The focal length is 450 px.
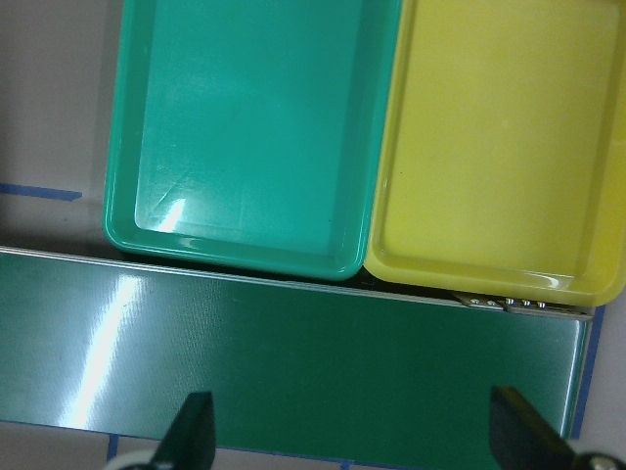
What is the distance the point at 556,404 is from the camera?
16.07 inches

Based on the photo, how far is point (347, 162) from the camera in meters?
0.448

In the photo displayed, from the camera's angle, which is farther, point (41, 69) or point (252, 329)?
point (41, 69)

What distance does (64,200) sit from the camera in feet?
1.490

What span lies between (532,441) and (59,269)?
392 mm

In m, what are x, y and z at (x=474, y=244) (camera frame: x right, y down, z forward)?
(0.162, 0.009, 0.461)

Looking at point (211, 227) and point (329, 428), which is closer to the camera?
point (329, 428)

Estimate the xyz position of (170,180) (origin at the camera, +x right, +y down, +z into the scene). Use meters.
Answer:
(-0.143, -0.054, 0.451)

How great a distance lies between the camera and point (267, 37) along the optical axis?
1.445 feet

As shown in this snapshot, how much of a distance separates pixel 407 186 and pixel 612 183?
0.201 metres

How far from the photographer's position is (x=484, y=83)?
0.448 metres

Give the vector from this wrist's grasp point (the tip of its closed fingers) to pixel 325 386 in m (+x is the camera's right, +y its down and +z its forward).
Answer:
(-0.003, 0.077, 0.244)

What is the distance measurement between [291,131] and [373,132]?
8.1cm

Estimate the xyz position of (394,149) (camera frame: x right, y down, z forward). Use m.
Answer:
(0.079, -0.085, 0.451)

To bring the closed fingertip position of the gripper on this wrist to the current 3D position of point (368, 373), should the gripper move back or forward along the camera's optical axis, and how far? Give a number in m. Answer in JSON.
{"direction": "forward", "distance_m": 0.243}

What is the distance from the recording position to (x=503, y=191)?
457 millimetres

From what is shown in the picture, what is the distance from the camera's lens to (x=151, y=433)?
408 millimetres

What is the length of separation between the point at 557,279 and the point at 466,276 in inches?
3.99

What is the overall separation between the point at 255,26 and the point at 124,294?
278 mm

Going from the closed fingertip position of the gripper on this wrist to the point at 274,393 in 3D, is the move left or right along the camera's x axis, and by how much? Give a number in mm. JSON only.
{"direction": "left", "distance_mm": 48}

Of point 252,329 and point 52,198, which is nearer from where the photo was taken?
point 252,329

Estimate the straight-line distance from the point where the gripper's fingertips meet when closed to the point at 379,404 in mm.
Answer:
267

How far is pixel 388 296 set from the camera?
1.313 ft

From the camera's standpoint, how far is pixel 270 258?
0.441 m

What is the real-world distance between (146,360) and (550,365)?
35.9 cm
